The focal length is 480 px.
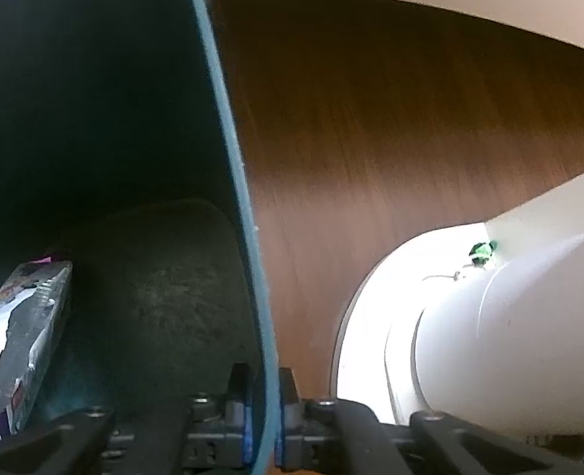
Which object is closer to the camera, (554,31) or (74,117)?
(74,117)

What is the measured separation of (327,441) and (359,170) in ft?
1.560

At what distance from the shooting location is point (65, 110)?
20.4 cm

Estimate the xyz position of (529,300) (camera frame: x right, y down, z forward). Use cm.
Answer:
(18.8, 4.7, 35.4)

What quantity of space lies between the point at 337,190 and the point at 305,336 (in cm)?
16.3

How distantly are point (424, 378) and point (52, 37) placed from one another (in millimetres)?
436

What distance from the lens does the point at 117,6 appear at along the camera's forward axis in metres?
0.154

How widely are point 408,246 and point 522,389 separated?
0.714ft

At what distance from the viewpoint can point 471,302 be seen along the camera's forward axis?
0.432 metres

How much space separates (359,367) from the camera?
0.463 metres

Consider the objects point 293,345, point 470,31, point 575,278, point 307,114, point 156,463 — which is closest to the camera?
point 156,463

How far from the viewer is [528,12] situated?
0.505m

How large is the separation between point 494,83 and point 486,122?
0.331 ft

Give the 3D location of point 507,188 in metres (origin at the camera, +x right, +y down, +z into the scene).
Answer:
(0.306, -0.071, 0.648)

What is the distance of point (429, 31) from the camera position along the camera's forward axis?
2.308 ft

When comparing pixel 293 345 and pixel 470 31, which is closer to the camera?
pixel 293 345

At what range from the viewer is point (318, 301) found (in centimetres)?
47.8

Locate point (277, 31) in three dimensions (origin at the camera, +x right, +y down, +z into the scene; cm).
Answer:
(-1.6, -25.8, 57.9)

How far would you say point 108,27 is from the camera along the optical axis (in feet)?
0.534

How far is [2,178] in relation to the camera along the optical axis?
0.748 ft

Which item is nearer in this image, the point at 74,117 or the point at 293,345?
the point at 74,117

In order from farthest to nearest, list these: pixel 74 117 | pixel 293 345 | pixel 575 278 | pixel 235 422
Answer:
1. pixel 293 345
2. pixel 575 278
3. pixel 74 117
4. pixel 235 422

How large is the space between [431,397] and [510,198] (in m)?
0.328
